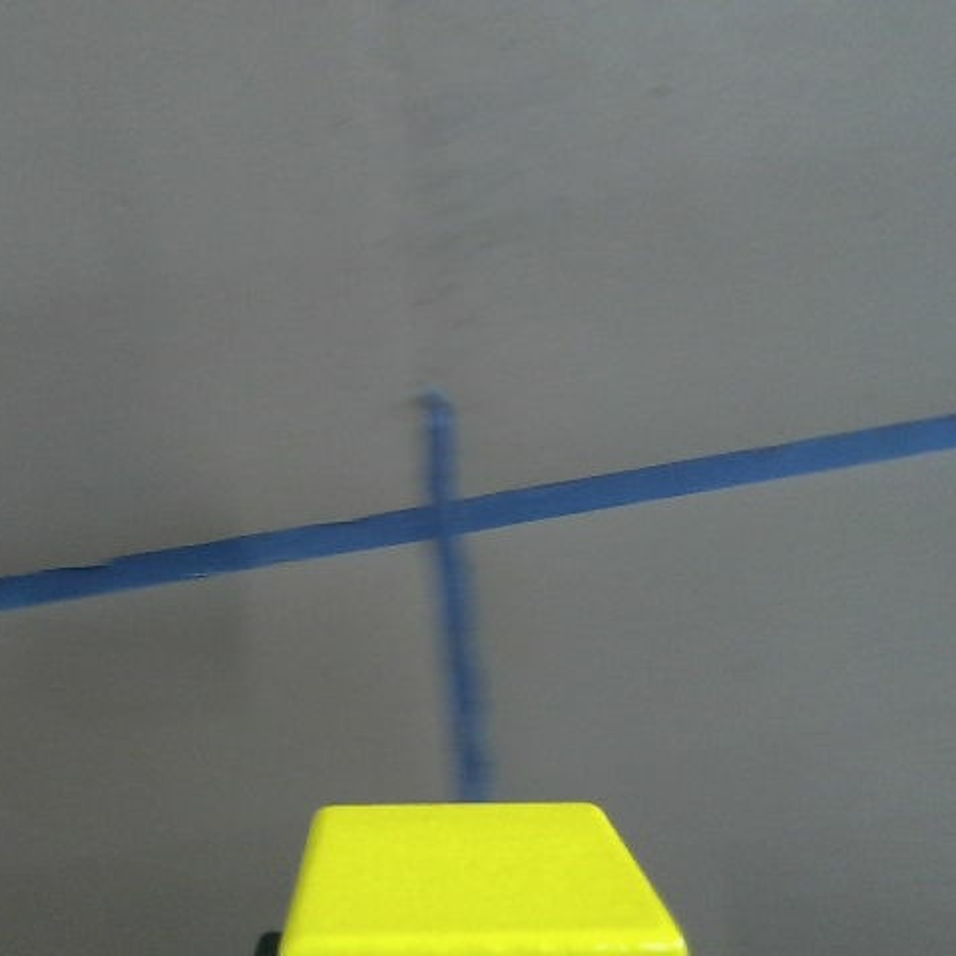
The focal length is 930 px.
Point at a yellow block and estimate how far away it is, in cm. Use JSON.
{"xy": [425, 877], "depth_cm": 12.6}
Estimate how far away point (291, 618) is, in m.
0.262
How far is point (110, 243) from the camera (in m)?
0.259
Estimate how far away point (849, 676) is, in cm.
26.6
